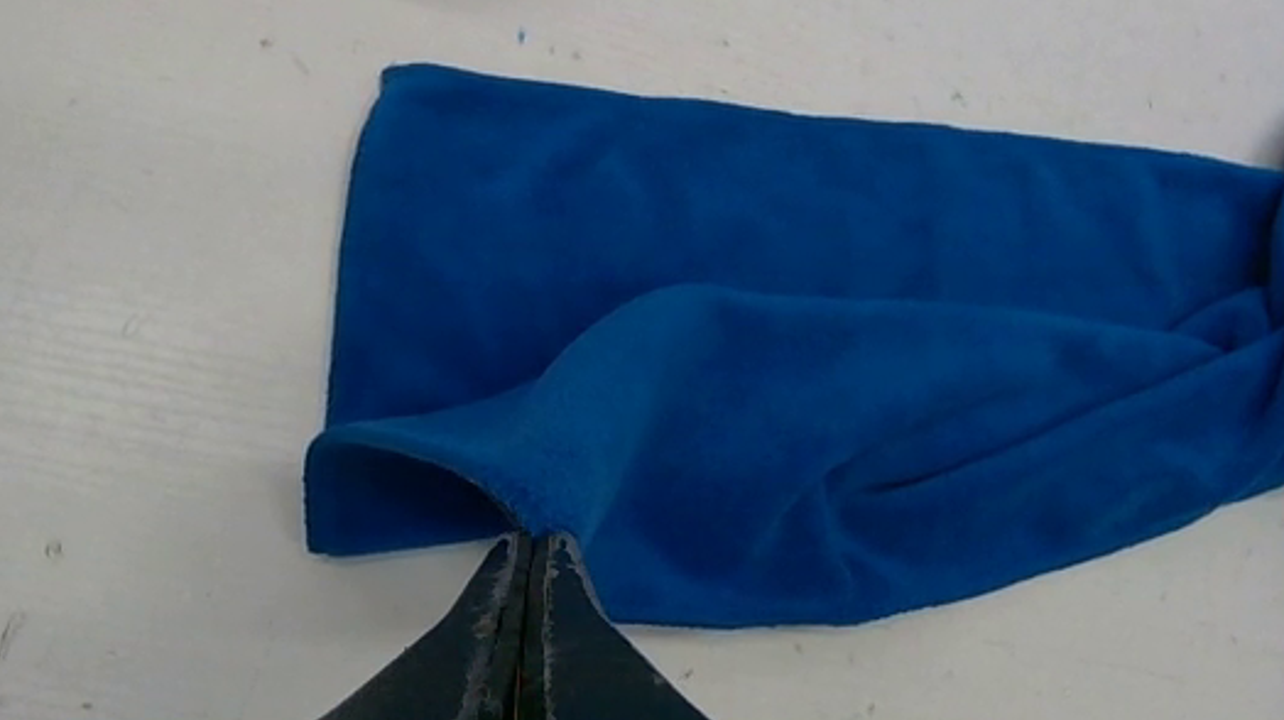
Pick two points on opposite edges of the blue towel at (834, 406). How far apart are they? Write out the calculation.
True size ≈ 16.5 cm
Edges: (830, 122), (838, 624)
Apparent size = √((838 - 830)² + (624 - 122)²) = 502 px
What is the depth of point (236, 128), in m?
0.274
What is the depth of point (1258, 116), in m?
0.377
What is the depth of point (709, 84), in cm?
31.6
